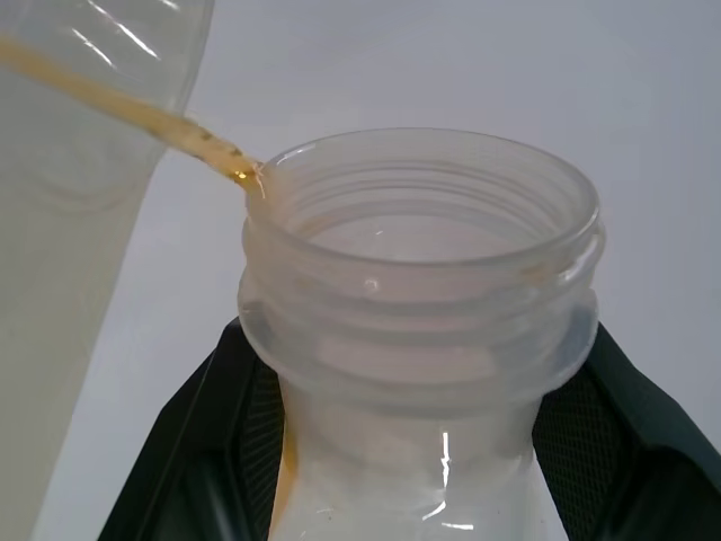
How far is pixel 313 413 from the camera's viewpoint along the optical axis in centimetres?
7.2

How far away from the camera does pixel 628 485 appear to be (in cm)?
6.0

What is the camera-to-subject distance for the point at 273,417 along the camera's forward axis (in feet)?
0.24

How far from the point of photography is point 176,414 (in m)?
0.06

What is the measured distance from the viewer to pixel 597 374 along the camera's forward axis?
6.6 cm

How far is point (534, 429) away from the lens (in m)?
0.08

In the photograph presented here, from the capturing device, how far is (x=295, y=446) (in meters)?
0.08

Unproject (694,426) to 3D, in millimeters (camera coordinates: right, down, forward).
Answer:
(47, 22, 61)

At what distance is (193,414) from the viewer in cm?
6.2

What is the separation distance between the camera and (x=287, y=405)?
0.07 m
